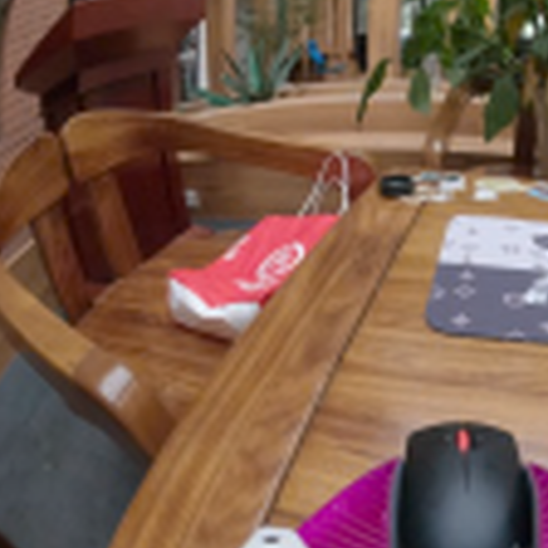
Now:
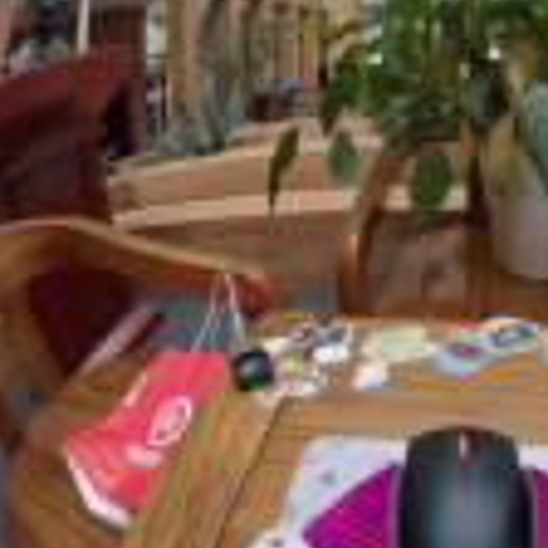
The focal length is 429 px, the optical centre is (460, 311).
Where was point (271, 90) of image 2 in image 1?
[305, 55]
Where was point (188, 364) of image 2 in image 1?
[295, 223]
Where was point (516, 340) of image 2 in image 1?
out of view
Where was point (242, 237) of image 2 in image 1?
hidden
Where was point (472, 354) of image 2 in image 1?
out of view
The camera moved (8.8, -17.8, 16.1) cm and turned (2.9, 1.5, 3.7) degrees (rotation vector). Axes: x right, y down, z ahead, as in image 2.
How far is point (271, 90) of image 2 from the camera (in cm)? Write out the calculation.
Same point in image 1: (305, 55)
Lens distortion: too large to triangulate
Estimated depth ≈ 508.3 cm
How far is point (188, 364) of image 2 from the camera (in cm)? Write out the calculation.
Same point in image 1: (295, 223)
Lens distortion: too large to triangulate
Estimated depth ≈ 53.8 cm
